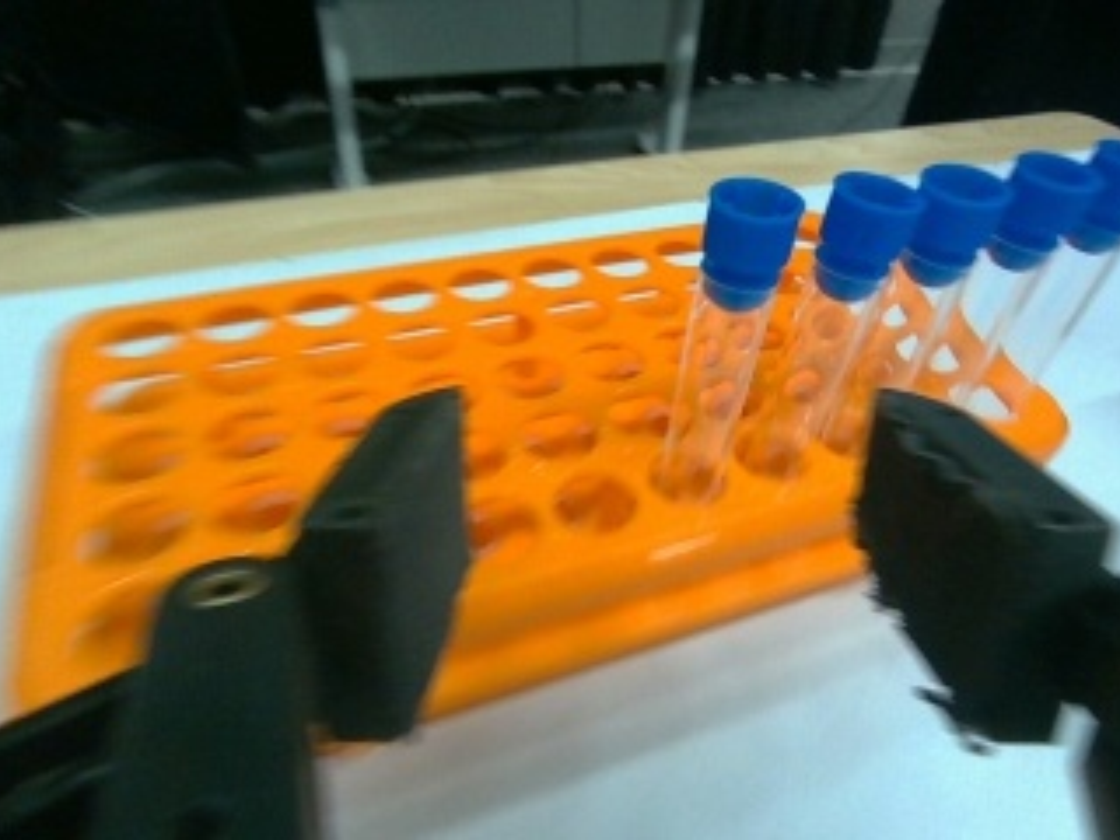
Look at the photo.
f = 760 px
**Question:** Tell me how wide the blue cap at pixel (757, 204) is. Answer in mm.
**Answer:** 15 mm

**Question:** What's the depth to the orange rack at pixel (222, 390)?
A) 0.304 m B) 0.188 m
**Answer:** B)

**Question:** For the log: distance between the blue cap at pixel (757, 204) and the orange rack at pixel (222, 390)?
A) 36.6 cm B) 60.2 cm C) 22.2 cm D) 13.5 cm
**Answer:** D)

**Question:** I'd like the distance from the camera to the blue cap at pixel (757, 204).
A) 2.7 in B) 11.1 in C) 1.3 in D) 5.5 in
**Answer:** D)

